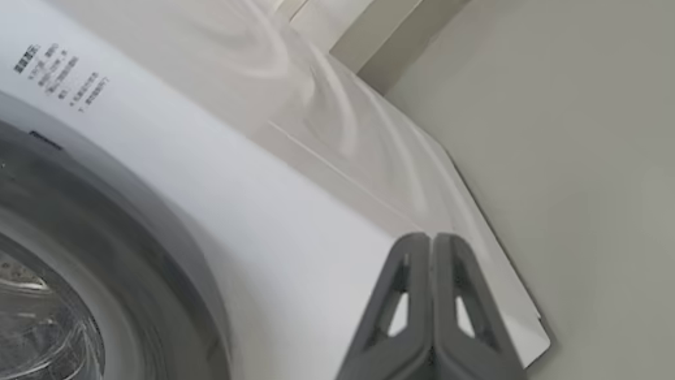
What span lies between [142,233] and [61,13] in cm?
13.5

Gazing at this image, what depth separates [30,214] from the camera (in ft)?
1.249

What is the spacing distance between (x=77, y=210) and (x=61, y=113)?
5.7 centimetres

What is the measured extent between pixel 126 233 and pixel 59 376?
21.3 cm

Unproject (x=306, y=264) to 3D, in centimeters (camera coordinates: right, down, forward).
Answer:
(-2.2, 5.4, 46.8)

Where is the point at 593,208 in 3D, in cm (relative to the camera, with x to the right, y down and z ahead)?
(25.6, 2.0, 62.3)

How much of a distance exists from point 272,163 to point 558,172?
0.393m

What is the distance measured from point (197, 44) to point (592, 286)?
402 mm

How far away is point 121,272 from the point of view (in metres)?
0.405

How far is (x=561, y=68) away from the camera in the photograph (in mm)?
789

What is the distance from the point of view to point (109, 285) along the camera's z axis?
1.354 ft

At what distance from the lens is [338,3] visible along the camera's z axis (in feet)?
4.059

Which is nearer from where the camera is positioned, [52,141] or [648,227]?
[52,141]

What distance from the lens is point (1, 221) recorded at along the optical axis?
0.390m

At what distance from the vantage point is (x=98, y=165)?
40.8cm

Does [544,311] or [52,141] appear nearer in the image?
[52,141]

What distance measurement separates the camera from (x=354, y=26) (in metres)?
1.255

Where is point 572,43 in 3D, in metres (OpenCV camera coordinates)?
(0.304, -0.189, 0.798)

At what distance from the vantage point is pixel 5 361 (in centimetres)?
54.0

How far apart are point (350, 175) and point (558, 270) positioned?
0.847 feet
